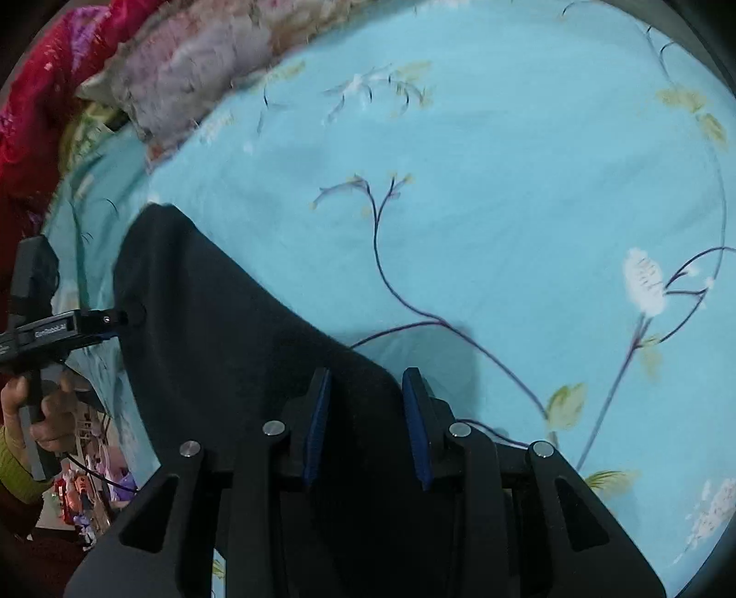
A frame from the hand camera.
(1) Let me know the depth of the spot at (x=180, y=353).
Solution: about 14.7 cm
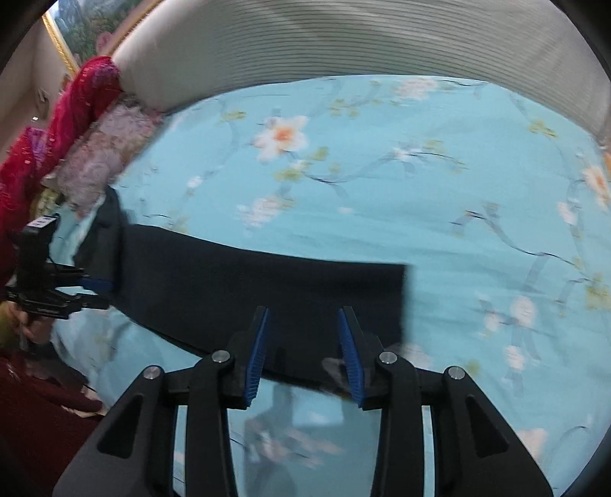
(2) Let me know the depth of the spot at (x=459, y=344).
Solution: about 14.6 cm
